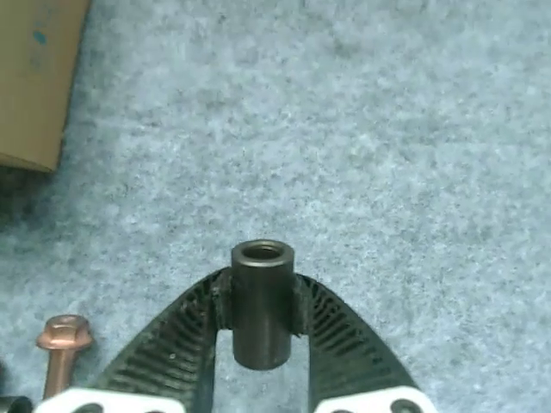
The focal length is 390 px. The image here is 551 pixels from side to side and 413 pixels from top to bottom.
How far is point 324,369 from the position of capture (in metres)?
0.084

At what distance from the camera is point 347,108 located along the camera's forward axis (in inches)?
6.72

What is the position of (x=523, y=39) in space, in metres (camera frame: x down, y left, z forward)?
(-0.075, -0.107, 0.174)

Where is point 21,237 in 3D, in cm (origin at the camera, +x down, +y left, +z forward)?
(1.3, 11.4, 16.7)

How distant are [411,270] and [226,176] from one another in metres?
0.089

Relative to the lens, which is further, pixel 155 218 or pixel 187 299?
pixel 155 218

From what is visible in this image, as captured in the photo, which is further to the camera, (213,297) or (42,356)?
(42,356)

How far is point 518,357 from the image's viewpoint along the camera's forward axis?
16.4 centimetres

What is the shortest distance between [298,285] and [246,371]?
0.068 meters

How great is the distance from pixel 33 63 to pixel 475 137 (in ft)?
0.581

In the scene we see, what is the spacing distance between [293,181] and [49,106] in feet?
0.332

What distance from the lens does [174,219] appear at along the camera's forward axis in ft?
0.549

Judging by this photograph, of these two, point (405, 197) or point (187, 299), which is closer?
point (187, 299)

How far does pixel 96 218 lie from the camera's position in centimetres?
16.8

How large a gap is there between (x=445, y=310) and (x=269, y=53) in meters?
0.135

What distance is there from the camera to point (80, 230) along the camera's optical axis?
0.167 m

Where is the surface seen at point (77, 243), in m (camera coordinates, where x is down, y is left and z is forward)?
(0.016, 0.089, 0.167)

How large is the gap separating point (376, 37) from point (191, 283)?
0.135 meters

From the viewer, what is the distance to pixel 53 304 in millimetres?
165

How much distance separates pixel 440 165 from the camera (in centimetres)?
16.9

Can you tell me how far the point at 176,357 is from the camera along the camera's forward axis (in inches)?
3.40
